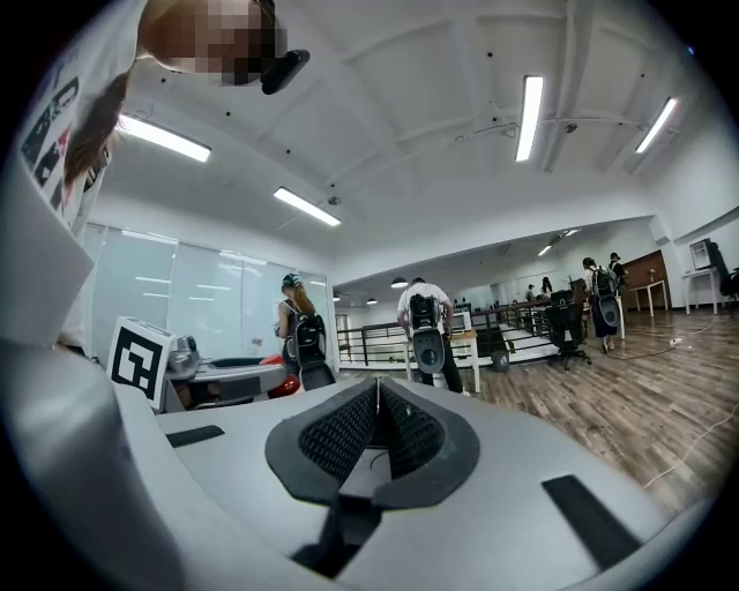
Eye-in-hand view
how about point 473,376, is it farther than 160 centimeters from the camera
Yes.
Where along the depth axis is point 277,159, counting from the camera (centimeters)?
I'd estimate 200.4 centimeters.
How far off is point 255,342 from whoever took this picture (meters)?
Roughly 2.387 meters.
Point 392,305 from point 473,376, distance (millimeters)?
Roughly 4193 millimeters.
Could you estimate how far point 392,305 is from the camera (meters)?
6.339 meters from the camera.
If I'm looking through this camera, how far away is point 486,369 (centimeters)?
Close to 247.5 centimeters.
